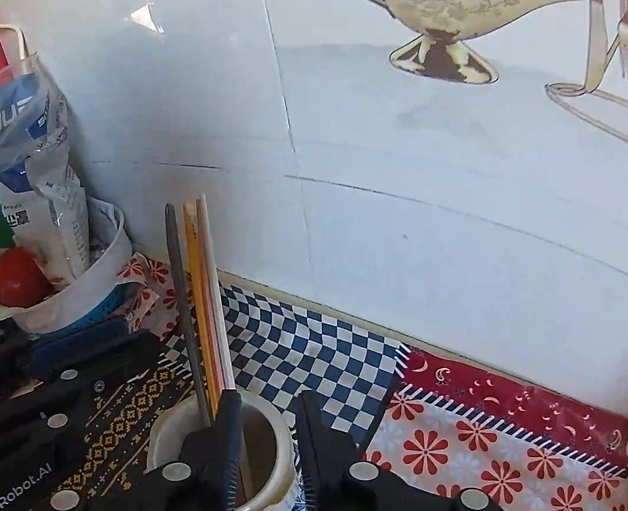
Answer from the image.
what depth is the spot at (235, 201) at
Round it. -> about 0.31 m
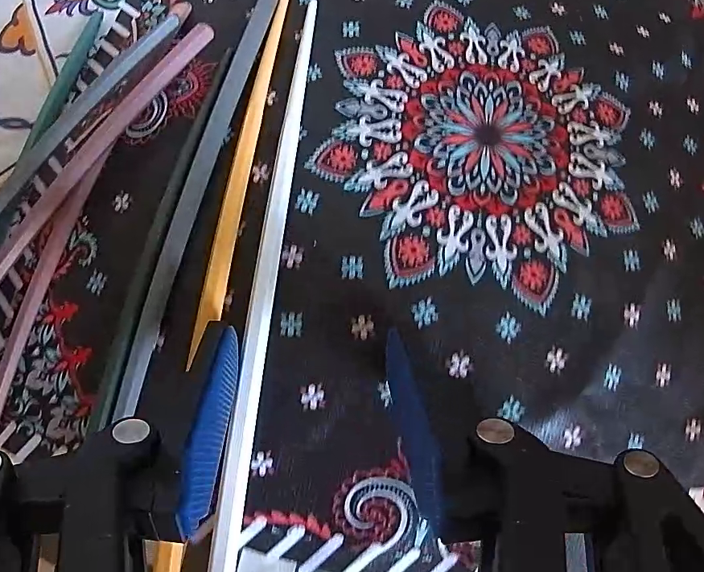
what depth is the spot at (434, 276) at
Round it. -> about 0.13 m
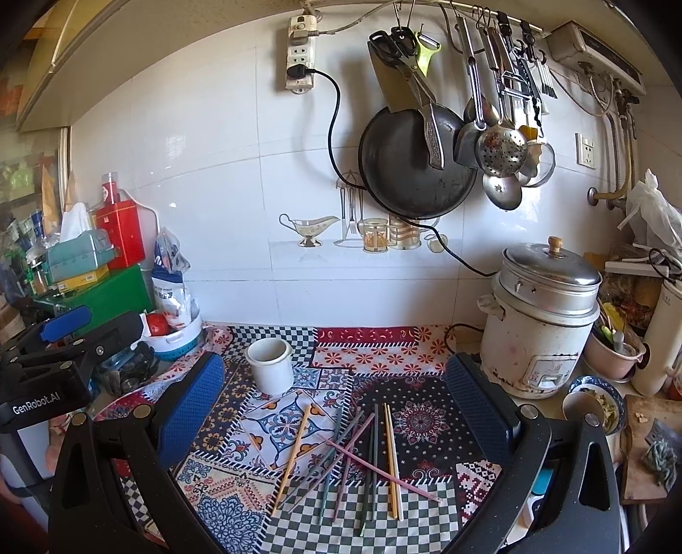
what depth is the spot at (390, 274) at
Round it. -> about 0.59 m
